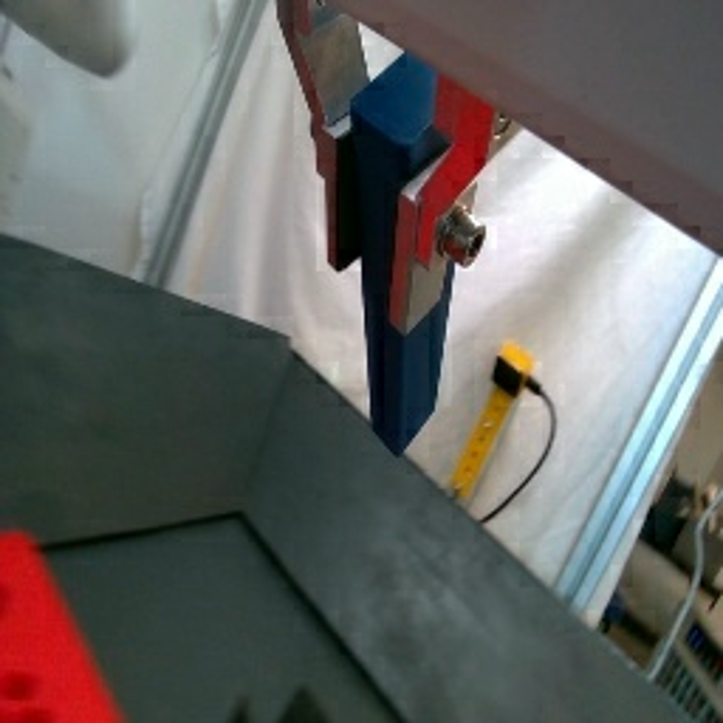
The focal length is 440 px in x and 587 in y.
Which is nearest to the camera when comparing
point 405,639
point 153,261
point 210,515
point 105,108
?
point 405,639

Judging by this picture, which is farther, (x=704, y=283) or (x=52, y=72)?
(x=52, y=72)

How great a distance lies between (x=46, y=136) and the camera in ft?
2.672

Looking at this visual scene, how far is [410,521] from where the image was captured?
1.890 ft

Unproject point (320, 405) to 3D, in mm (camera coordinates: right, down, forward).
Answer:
(-49, 47, 675)

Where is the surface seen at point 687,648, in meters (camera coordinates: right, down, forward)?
(1.024, 0.652, 1.341)

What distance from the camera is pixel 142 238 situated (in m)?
1.008

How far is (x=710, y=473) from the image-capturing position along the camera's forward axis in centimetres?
381.3

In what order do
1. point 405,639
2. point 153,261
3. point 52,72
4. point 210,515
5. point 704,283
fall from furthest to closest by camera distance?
point 153,261 > point 52,72 > point 704,283 > point 210,515 > point 405,639

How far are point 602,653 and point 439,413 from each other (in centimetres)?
30.7

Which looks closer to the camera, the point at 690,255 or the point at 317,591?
the point at 317,591

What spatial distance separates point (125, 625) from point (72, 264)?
0.864 ft

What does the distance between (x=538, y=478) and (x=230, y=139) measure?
0.798 metres

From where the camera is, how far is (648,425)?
556 mm

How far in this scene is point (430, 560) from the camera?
1.795 feet

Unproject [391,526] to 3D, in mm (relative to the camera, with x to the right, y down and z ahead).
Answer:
(49, 157, 572)

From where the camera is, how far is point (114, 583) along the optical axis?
39.7cm

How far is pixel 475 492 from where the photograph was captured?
666 millimetres

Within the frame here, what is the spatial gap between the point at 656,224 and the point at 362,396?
0.464 metres

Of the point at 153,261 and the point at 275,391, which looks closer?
the point at 275,391

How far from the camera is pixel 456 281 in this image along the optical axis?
0.690 m

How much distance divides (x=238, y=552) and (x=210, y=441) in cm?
10.8

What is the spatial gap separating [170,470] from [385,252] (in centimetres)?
44.3
